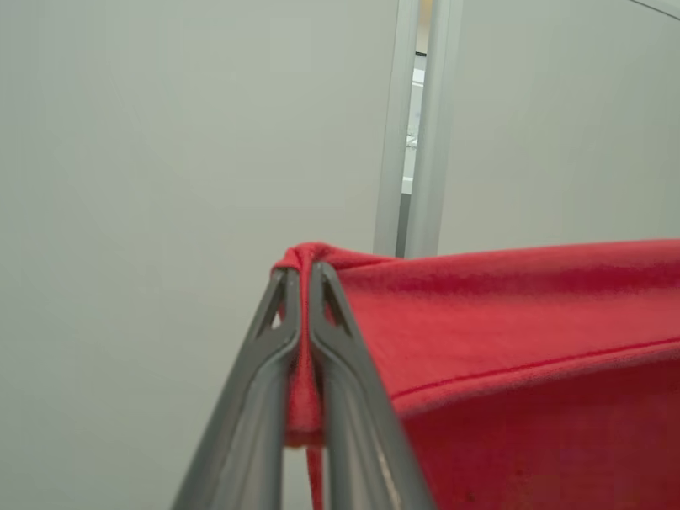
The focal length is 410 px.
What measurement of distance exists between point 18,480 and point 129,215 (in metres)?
0.299

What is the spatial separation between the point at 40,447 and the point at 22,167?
0.943 ft

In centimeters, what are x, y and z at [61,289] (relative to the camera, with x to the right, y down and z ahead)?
(-27.9, 3.4, 38.3)

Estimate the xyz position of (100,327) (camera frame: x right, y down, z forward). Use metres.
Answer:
(-0.246, 0.075, 0.398)

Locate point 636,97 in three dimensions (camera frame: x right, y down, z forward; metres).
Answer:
(0.424, -0.226, 0.618)

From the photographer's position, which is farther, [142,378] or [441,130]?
[441,130]

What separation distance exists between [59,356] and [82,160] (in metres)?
0.202

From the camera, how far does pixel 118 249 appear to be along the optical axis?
0.399 metres

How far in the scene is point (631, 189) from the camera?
2.067 feet

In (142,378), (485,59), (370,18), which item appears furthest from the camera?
(485,59)

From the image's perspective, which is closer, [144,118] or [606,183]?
[144,118]

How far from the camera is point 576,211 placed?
598mm

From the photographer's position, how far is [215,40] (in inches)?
16.49

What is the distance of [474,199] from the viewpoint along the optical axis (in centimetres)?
54.0

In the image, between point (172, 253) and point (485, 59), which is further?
point (485, 59)

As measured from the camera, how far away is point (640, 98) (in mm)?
621

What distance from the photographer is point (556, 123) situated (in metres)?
0.576

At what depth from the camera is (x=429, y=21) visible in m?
0.499

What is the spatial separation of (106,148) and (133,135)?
0.030 meters

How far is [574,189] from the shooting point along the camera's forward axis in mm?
594

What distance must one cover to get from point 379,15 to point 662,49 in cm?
45.1

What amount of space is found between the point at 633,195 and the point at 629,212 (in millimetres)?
25

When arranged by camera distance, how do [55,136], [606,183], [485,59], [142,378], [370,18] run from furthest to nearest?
[606,183]
[485,59]
[370,18]
[142,378]
[55,136]
